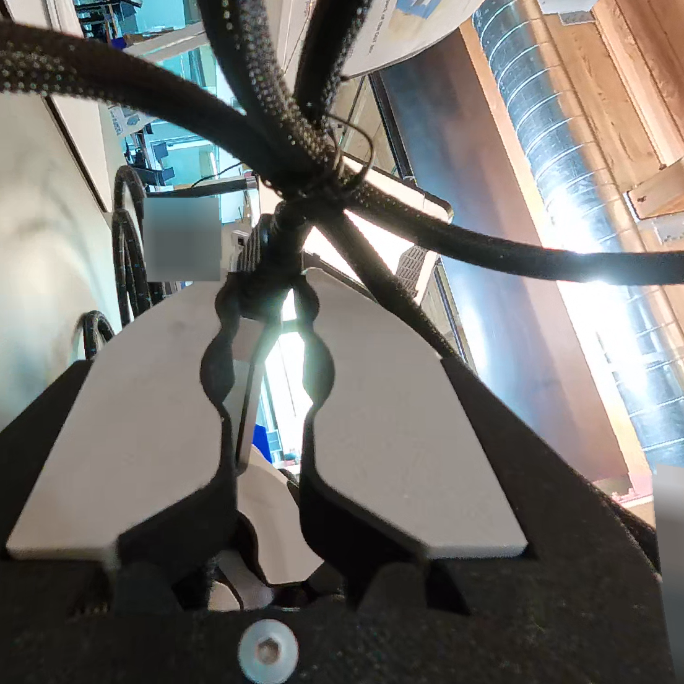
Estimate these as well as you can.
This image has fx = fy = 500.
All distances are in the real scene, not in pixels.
Distance between pixel 554,424 and pixel 488,265 please
=> Roughly 254.9 centimeters in a straight line.
distance camera pixel 455,64
=> It's roughly 279.7 centimeters from the lens.
Estimate the real-world distance between pixel 455,64 and pixel 536,311.
=> approx 144.3 centimeters
Which object has the greater depth, pixel 256,642 or pixel 488,265?
=> It would be pixel 488,265.
